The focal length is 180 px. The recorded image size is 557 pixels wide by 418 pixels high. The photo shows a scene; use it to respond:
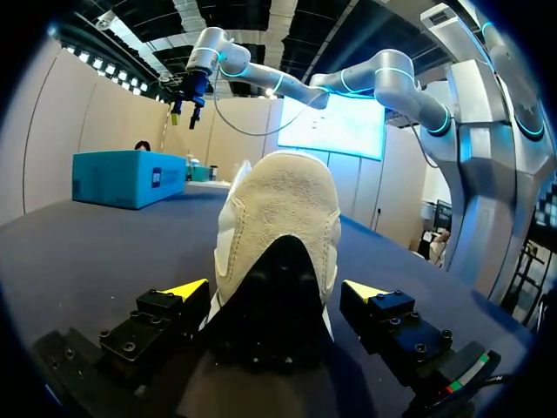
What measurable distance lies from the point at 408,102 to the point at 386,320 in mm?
536

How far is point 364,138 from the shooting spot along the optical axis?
147.6 centimetres

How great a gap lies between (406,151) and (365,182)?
0.822m

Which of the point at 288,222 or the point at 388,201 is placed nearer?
the point at 288,222

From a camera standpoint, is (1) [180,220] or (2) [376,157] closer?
(1) [180,220]

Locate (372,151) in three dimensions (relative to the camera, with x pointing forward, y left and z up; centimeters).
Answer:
(146.1, -88.3, 57.2)

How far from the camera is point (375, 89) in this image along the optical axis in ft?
1.212

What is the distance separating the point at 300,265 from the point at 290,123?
183.8 centimetres

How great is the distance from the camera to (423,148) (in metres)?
0.490

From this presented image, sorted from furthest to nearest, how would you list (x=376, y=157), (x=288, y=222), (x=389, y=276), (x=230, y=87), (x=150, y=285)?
(x=230, y=87) → (x=376, y=157) → (x=389, y=276) → (x=150, y=285) → (x=288, y=222)

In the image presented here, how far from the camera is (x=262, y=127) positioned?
218.6 centimetres

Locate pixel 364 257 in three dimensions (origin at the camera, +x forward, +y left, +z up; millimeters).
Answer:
(288, -152, -77)

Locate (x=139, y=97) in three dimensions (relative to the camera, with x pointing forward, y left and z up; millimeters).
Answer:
(1641, 1924, 1629)

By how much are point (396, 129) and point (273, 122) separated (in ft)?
5.660

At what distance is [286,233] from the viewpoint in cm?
6.6

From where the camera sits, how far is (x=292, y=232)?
6.7cm

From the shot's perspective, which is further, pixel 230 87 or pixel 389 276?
pixel 230 87

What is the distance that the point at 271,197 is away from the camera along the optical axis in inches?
2.73

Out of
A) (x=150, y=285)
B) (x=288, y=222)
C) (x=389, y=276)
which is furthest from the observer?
(x=389, y=276)

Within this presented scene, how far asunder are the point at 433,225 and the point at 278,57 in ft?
16.322

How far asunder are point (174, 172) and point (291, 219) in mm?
630

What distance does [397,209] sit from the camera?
7.272ft

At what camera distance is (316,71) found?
369.8cm
